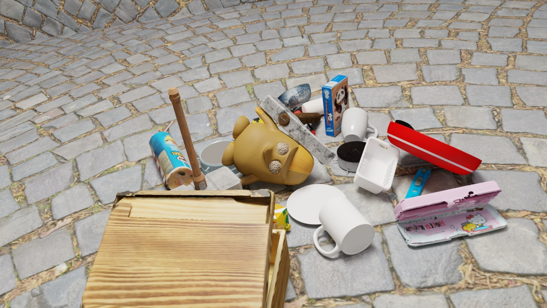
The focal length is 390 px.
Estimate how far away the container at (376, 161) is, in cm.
89.8
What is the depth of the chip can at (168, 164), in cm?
105.2
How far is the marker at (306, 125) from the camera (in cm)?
117.7
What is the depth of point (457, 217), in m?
0.721
